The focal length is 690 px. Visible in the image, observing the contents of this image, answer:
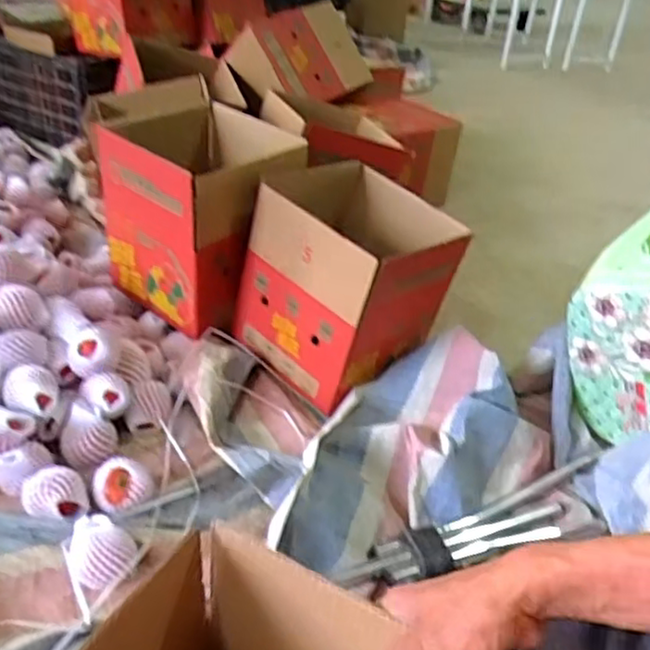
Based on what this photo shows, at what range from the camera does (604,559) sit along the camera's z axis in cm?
41.3

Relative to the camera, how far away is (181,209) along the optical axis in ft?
3.54

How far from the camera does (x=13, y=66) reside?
2.07 meters

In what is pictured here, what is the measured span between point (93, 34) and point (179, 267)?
1151mm

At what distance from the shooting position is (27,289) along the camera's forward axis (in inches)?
41.43

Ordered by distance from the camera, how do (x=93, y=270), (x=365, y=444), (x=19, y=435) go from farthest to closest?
1. (x=93, y=270)
2. (x=365, y=444)
3. (x=19, y=435)

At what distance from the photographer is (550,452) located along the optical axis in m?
1.11

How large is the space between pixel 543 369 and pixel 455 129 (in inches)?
40.02

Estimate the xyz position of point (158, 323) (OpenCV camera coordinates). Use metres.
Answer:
(-0.296, -0.002, 1.236)

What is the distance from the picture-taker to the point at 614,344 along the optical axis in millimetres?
1049

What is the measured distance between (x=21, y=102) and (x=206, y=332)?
136.9 centimetres

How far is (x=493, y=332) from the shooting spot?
1.55 metres

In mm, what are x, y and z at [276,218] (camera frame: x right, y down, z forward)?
(-77, -167, 1096)

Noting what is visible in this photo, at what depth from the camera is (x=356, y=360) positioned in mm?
1119

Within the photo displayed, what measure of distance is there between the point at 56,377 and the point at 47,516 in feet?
0.74

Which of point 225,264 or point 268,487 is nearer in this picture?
point 268,487

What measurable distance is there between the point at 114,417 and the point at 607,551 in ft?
2.54

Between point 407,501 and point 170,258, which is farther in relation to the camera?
point 170,258

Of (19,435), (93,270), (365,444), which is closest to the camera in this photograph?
(19,435)

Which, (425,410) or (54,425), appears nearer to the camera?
(54,425)

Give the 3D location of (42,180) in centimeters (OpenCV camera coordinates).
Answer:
(-71.8, -36.8, 176.2)

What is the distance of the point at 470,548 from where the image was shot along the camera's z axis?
0.93 meters

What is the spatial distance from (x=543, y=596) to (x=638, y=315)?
682mm
